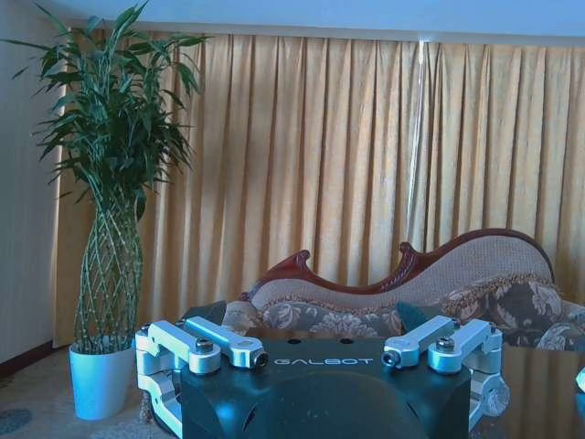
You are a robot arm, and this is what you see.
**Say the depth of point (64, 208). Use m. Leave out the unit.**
2.56

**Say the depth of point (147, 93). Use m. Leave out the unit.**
1.97

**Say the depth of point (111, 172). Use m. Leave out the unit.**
1.85

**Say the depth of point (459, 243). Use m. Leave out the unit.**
1.99

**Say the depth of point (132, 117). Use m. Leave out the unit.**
1.82

